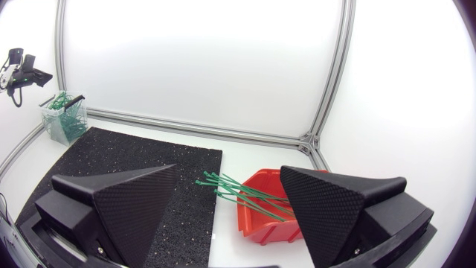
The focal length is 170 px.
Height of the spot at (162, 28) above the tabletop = 40.0 centimeters
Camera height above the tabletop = 38.6 centimeters
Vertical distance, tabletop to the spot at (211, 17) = 44.7 centimeters
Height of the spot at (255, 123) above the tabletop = 6.6 centimeters
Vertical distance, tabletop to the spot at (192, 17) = 44.3 centimeters
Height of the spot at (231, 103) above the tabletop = 13.8 centimeters
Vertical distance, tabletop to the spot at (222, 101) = 14.0 centimeters
